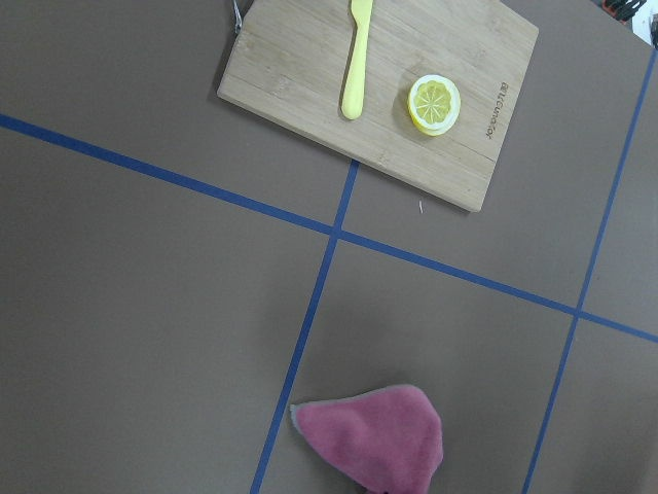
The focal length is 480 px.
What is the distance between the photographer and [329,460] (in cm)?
53.6

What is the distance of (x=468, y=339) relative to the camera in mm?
608

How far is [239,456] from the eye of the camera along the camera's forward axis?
50.5cm

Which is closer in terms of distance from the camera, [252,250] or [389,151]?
[252,250]

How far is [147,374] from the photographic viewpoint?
46.2 cm

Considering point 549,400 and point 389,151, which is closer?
point 389,151

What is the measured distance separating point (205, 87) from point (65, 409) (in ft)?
1.068

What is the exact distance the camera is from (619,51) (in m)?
0.665

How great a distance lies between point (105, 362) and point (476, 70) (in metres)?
0.507

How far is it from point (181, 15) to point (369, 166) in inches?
9.38

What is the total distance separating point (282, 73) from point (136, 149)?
6.20 inches

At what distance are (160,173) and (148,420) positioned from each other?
239 millimetres

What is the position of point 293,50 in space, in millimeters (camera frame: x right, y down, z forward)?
(-36, -197, 473)

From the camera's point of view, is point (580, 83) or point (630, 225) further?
point (630, 225)

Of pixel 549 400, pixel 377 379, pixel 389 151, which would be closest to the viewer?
pixel 389 151

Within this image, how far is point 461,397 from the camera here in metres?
0.612

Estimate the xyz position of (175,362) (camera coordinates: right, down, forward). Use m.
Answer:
(-0.152, 0.111, 0.471)

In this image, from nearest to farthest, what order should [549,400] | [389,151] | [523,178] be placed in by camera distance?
[389,151]
[523,178]
[549,400]

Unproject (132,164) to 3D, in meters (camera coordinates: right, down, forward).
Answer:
(-0.181, -0.079, 0.440)

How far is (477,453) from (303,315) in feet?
1.044

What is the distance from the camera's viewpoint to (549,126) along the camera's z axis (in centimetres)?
62.8

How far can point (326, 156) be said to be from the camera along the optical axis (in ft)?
1.682

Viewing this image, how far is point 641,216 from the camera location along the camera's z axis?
0.711 meters
